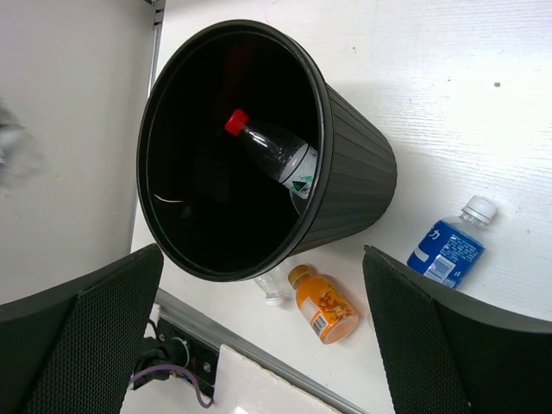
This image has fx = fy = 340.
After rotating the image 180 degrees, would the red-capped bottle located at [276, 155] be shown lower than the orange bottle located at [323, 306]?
yes

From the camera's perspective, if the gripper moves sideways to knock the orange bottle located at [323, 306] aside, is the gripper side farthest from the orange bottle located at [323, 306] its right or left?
left

